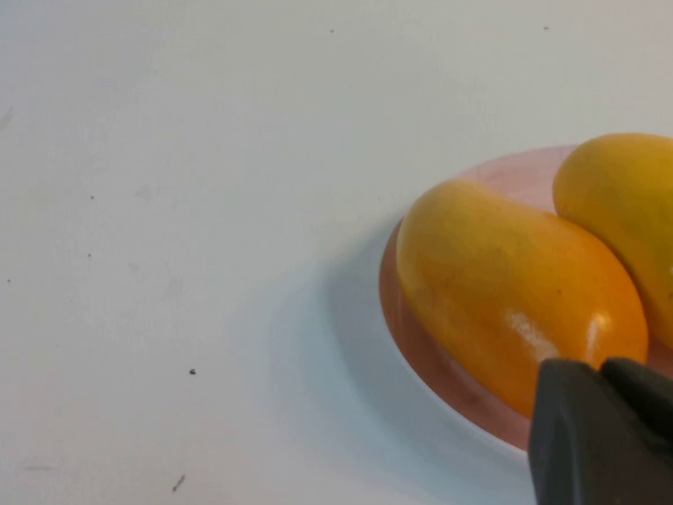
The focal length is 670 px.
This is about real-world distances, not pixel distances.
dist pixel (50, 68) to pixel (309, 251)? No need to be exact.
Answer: 322 mm
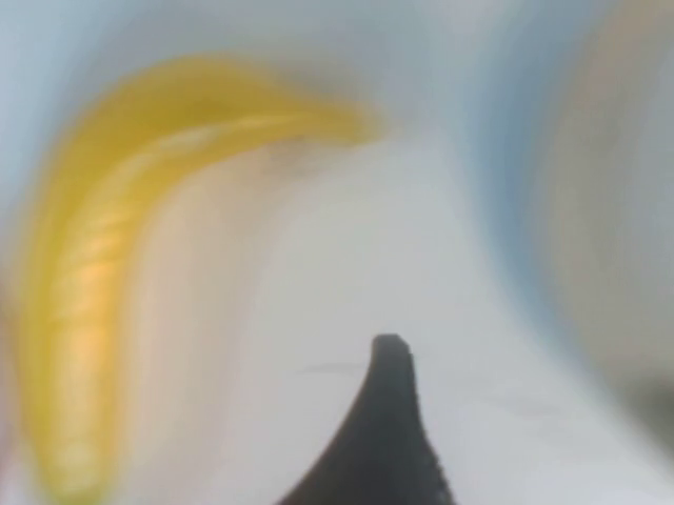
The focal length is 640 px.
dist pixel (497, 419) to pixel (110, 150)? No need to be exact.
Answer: 171 mm
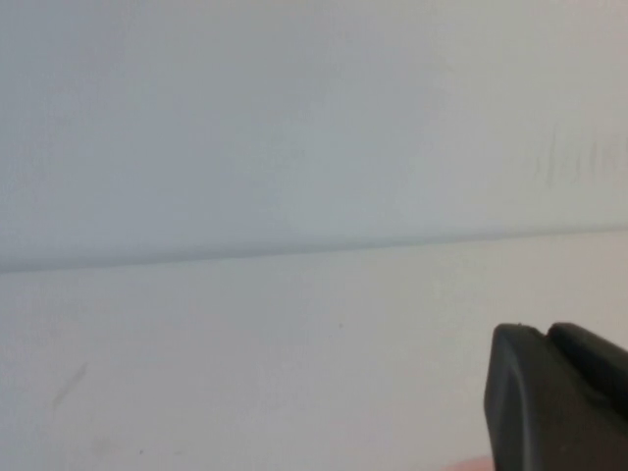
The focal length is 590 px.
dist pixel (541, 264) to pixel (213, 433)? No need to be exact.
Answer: 443 mm
